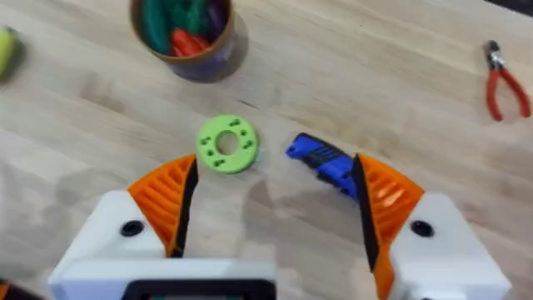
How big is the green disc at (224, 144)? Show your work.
Actual span ~ 9.0 cm
Edges: (196, 144), (257, 144)
Span in the image = 257 - 196 = 61 px
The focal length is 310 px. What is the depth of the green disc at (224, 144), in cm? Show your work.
Distance from the camera = focal length * actual span / span in the image = 310 * 9.0 / 61 = 45.7 cm
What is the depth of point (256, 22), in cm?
50.3
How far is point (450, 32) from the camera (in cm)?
50.1
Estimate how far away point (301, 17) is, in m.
0.505
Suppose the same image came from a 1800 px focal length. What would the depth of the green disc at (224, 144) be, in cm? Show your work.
Distance from the camera = focal length * actual span / span in the image = 1800 * 9.0 / 61 = 265.6 cm
